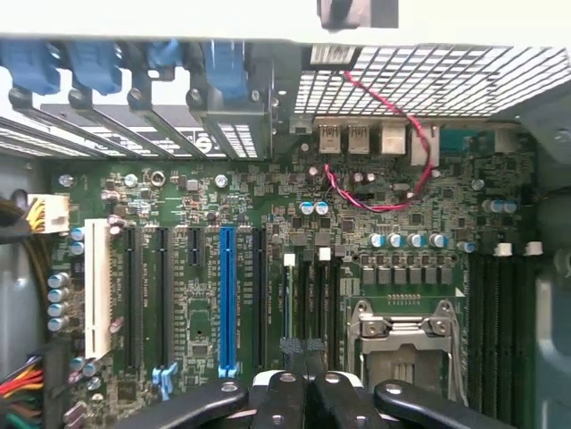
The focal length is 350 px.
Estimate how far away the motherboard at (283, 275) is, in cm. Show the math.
Physical span ≈ 30.6 cm
Opposite edges: (54, 280), (517, 271)
Span in the image = sqrt((517 - 54)^2 + (280 - 271)^2) = 463 px
Depth = focal length * physical span / span in the image = 350 * 30.6 / 463 = 23.1 cm
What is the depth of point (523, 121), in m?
0.189
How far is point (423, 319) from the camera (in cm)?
23.4
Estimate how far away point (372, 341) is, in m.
0.229
